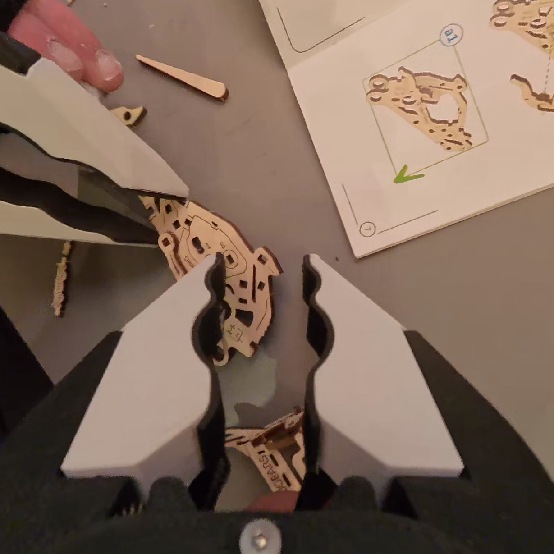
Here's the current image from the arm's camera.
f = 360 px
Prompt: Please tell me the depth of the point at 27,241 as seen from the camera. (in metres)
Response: 0.206 metres

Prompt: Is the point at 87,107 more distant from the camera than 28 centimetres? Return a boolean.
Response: false

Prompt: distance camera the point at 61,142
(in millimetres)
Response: 123 millimetres

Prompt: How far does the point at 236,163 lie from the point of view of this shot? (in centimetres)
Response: 17.1 centimetres

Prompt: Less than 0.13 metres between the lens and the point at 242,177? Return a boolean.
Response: false

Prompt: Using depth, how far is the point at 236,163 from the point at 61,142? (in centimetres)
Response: 7.3 centimetres

